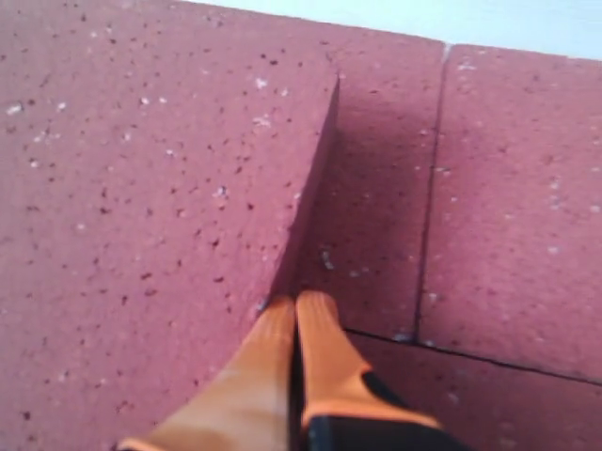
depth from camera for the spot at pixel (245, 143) Around 0.130 m.
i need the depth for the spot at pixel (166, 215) Maybe 0.123 m.
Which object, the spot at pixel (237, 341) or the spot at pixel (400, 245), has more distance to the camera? I'd go with the spot at pixel (400, 245).
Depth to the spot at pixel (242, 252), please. 0.120 m or so.
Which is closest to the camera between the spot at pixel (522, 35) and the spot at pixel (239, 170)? The spot at pixel (239, 170) is in front.
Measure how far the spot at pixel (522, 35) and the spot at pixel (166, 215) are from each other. Around 0.167 m.
